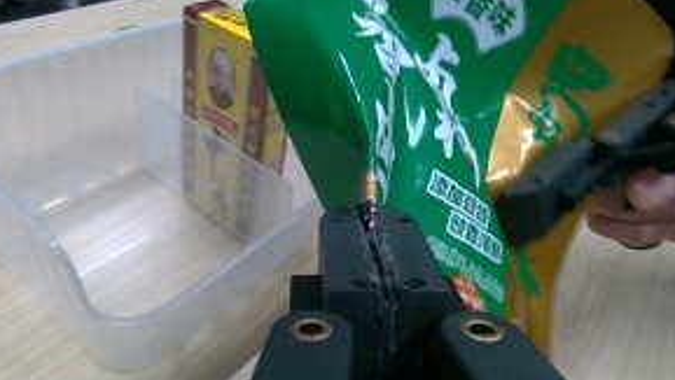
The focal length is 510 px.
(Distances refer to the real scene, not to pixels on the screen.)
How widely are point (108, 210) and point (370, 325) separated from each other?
0.880 ft

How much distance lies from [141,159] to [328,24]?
24.4cm

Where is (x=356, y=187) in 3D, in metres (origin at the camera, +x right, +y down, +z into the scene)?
(0.005, 0.000, 0.136)

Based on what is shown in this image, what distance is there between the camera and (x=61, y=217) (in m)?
0.291

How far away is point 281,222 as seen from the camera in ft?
0.844

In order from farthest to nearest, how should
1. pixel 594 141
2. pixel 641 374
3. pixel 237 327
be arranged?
pixel 641 374 → pixel 237 327 → pixel 594 141

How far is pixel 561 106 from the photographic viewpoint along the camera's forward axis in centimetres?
19.2

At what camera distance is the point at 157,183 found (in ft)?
1.085

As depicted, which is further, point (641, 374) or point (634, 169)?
point (641, 374)

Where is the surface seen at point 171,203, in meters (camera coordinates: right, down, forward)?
(-0.106, 0.009, 0.319)

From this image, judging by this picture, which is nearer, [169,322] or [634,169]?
[634,169]

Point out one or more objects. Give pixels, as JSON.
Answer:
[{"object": "bag", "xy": [433, 87]}]

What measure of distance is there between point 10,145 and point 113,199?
0.219 feet

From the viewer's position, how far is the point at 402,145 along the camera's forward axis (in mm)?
146

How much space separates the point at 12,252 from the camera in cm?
22.6

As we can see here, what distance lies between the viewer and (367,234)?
96mm

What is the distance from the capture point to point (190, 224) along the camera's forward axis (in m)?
0.308

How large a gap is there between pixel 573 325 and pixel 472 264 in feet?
0.641
